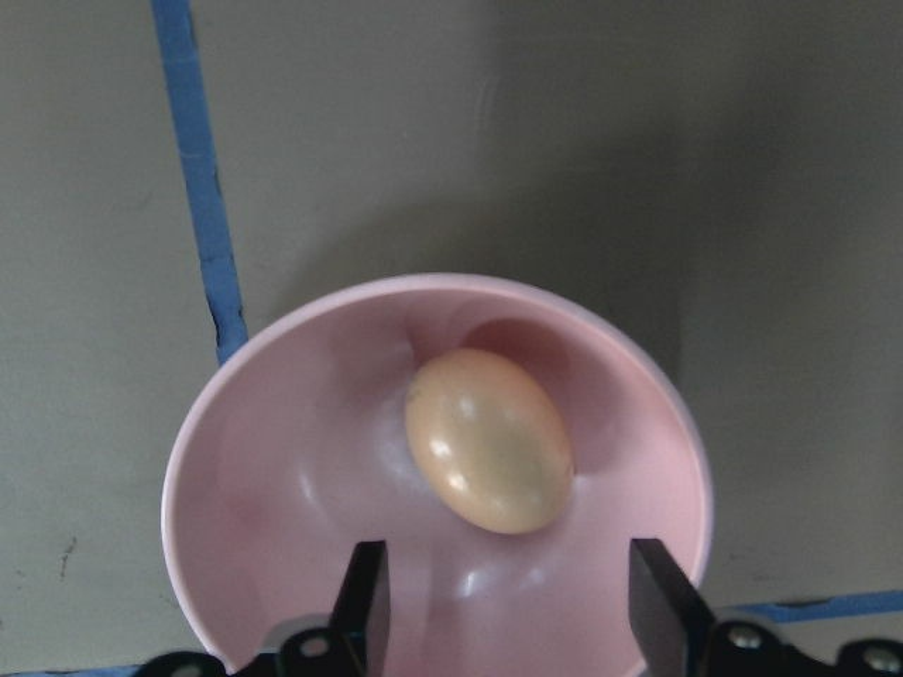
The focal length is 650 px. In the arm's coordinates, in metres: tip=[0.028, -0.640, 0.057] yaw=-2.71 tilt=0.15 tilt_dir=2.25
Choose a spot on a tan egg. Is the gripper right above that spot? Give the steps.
Tan egg: at (487, 436)
Going straight down, the gripper lands at: (497, 526)
Error right in the picture ≈ -0.003 m
Error up in the picture ≈ 0.028 m
Picture right, in the arm's axes = (cos(yaw), sin(yaw)) = (cos(-2.71), sin(-2.71)) = (-0.908, -0.418)
Picture up, in the arm's axes = (-sin(yaw), cos(yaw)) = (0.418, -0.908)
Move = error right × picture right + error up × picture up = -0.003 × (-0.908, -0.418) + 0.028 × (0.418, -0.908) = (0.014, -0.024) m
Target = tip + move = (0.028, -0.640) + (0.014, -0.024) = (0.042, -0.664) m
Length of the move = √(0.014² + (-0.024)²) = 0.028 m
Lined up (within 0.02 m)? 0.028 ≥ 0.02, so no
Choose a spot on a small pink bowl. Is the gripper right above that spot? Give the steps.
Small pink bowl: at (289, 471)
Going straight down, the gripper lands at: (497, 526)
Error right in the picture ≈ -0.060 m
Error up in the picture ≈ 0.011 m
Picture right, in the arm's axes = (cos(yaw), sin(yaw)) = (cos(-2.71), sin(-2.71)) = (-0.908, -0.418)
Picture up, in the arm's axes = (-sin(yaw), cos(yaw)) = (0.418, -0.908)
Move = error right × picture right + error up × picture up = -0.060 × (-0.908, -0.418) + 0.011 × (0.418, -0.908) = (0.059, 0.015) m
Target = tip + move = (0.028, -0.640) + (0.059, 0.015) = (0.087, -0.625) m
Length of the move = √(0.059² + 0.015²) = 0.061 m
Lined up (within 0.02 m)? 0.061 ≥ 0.02, so no
